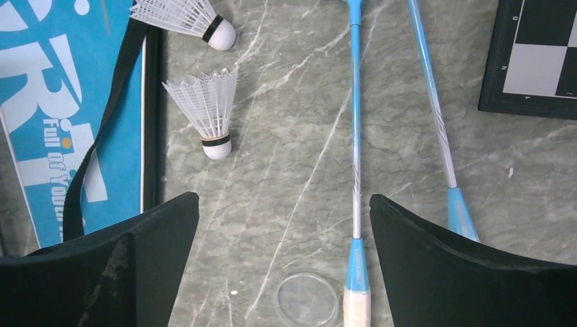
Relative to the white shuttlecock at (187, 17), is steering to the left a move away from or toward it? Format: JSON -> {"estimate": "toward"}
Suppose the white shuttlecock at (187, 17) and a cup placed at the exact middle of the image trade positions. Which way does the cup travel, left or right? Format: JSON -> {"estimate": "left"}
